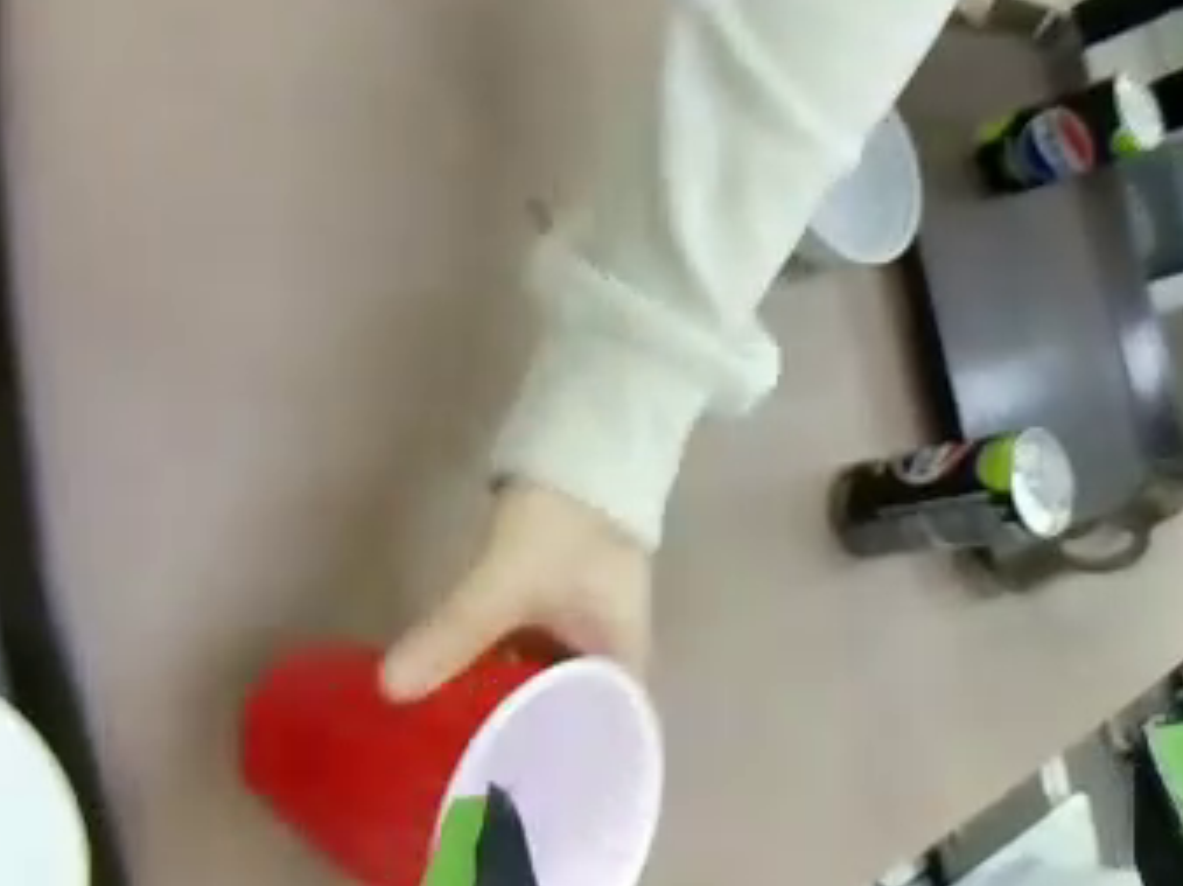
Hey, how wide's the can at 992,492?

Approximately 6.3 cm.

